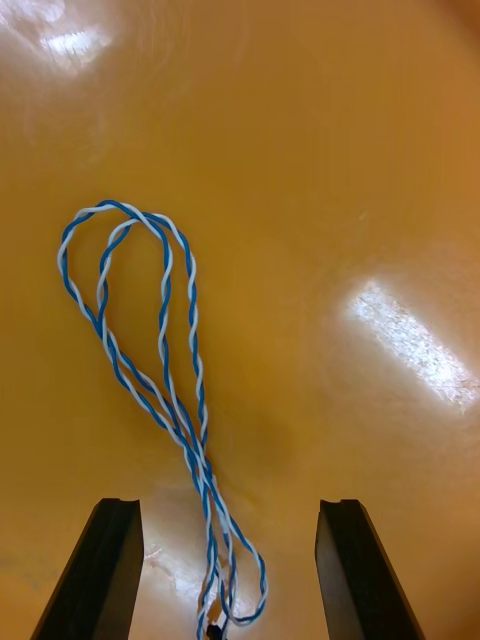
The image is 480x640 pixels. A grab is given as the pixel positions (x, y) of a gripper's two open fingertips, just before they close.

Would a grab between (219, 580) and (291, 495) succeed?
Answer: Yes

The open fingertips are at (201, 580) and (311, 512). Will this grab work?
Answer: Yes

